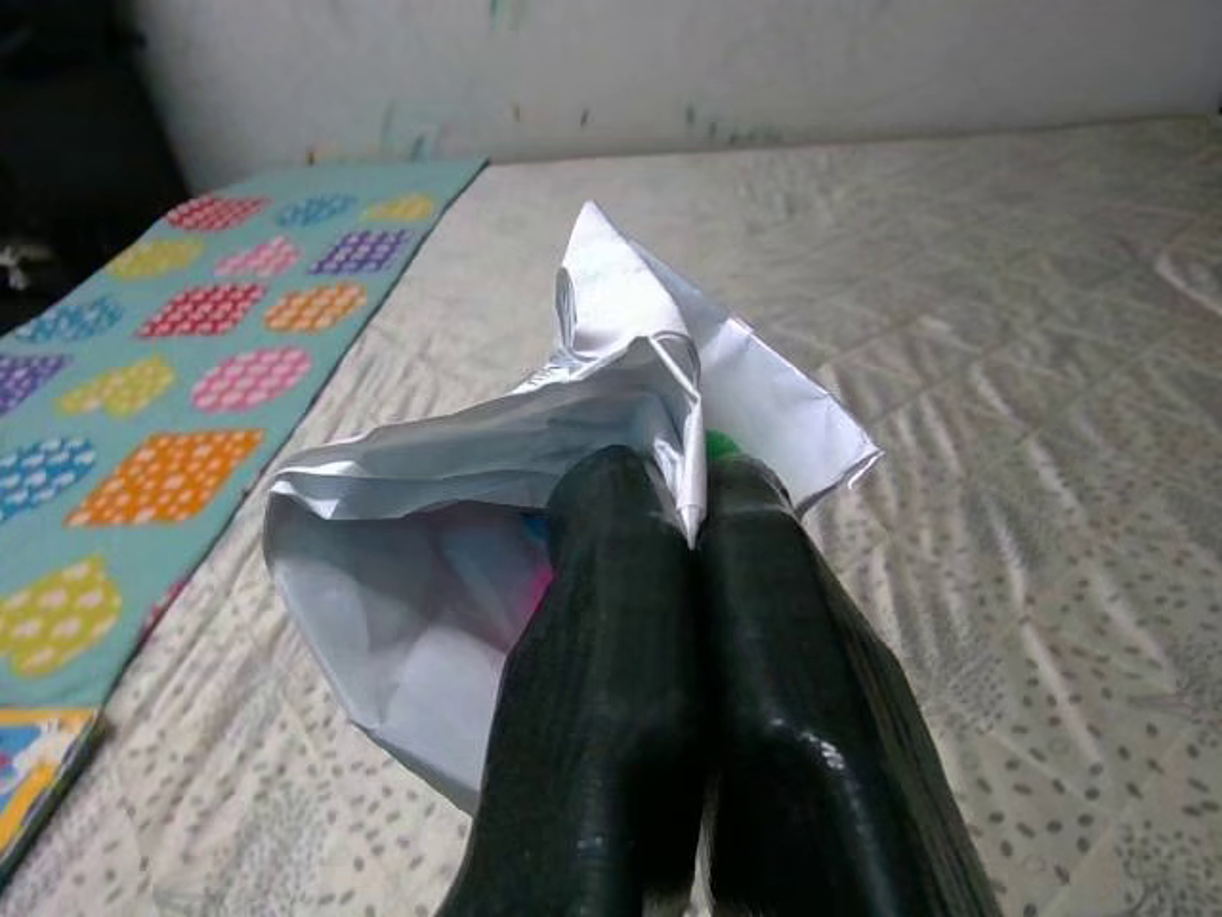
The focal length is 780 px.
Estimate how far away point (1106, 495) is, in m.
0.552
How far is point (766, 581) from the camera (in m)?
0.068
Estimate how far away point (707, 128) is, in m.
1.288
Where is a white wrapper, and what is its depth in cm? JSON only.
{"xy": [405, 549], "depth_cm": 10.5}
